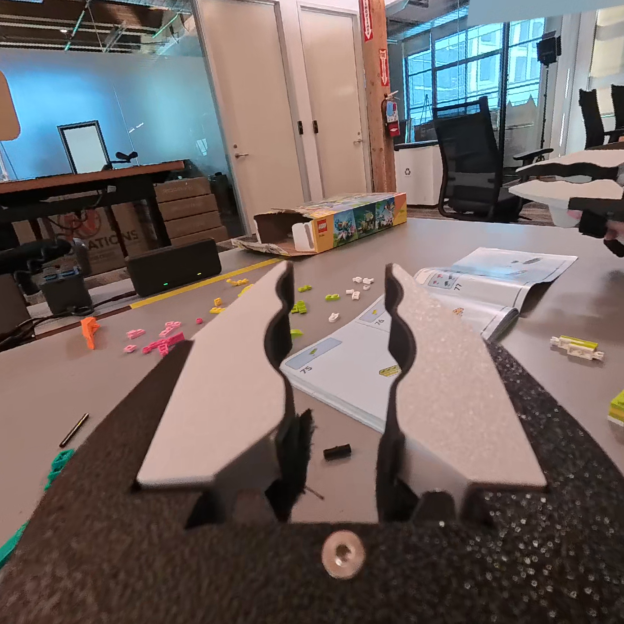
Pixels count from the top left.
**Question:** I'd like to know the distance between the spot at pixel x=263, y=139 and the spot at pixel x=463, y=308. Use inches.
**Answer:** About 177.3 inches.

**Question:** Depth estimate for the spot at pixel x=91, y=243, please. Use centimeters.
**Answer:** About 360.2 centimeters.

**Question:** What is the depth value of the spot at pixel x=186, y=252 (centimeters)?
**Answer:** About 56.2 centimeters.

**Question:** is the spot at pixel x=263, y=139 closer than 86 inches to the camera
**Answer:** No.

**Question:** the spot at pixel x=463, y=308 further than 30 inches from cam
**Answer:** No.

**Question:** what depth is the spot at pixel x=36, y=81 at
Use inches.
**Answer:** About 121.4 inches.

